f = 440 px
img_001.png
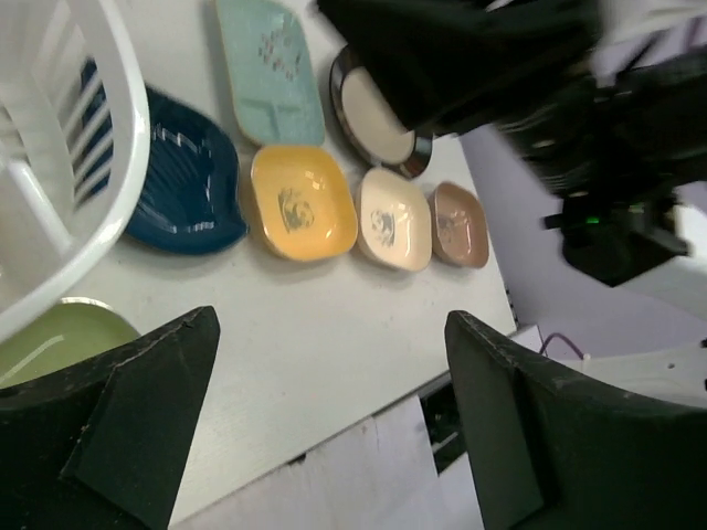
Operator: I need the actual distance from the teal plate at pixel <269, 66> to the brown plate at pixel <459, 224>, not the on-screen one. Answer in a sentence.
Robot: The straight-line distance between the teal plate at pixel <269, 66> and the brown plate at pixel <459, 224> is 42.3 centimeters.
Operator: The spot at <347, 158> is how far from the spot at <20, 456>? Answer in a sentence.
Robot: distance from the spot at <20, 456> to the spot at <347, 158> is roughly 60.2 centimeters
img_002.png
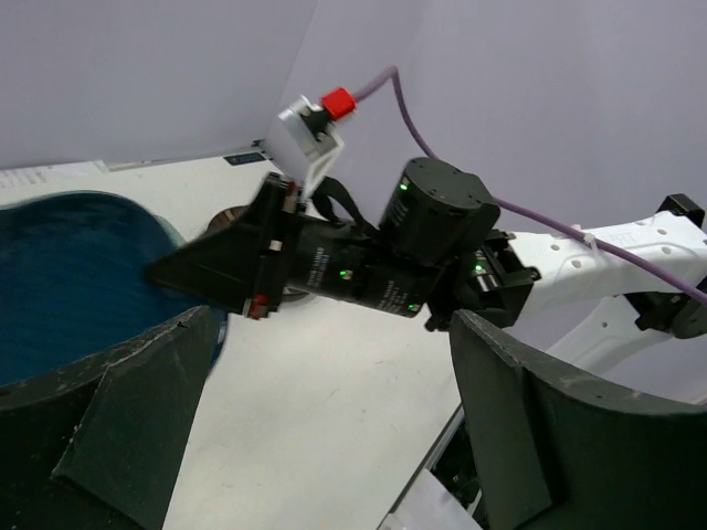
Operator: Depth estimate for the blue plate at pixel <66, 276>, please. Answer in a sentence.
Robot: The z-distance from the camera to the blue plate at pixel <66, 276> is 28.3 centimeters.
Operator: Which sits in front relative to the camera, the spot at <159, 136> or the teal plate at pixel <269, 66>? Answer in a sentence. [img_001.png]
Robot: Of the spot at <159, 136> and the teal plate at pixel <269, 66>, the lower depth value goes to the spot at <159, 136>.
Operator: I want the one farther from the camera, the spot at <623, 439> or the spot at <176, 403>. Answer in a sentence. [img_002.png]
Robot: Of the spot at <623, 439> and the spot at <176, 403>, the camera is farther from the spot at <176, 403>.
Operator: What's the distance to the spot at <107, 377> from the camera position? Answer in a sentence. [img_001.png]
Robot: The distance between the lens and the spot at <107, 377> is 8.5 centimeters.
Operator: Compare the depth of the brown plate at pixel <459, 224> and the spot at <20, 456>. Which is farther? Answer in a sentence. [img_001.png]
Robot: From the camera's viewpoint, the farther of the brown plate at pixel <459, 224> and the spot at <20, 456> is the brown plate at pixel <459, 224>.
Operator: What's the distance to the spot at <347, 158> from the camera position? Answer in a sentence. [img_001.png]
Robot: Measured from the camera, the spot at <347, 158> is 63.1 centimeters away.
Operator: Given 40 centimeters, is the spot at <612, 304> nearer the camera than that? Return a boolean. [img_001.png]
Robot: False
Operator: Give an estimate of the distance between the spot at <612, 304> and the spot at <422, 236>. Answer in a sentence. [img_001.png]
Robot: The 3D distance between the spot at <612, 304> and the spot at <422, 236> comes to 38.5 centimeters.
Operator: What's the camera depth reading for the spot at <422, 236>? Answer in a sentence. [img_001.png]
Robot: The spot at <422, 236> lies at roughly 69.0 centimeters from the camera.
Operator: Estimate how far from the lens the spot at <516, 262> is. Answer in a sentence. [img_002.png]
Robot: Measured from the camera, the spot at <516, 262> is 34.3 centimeters away.
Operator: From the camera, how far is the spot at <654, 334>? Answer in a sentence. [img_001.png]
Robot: The scene depth at the spot at <654, 334> is 72.8 centimeters.
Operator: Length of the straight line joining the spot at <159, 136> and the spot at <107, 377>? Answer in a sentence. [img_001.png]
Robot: The spot at <159, 136> and the spot at <107, 377> sit about 41.2 centimeters from each other.
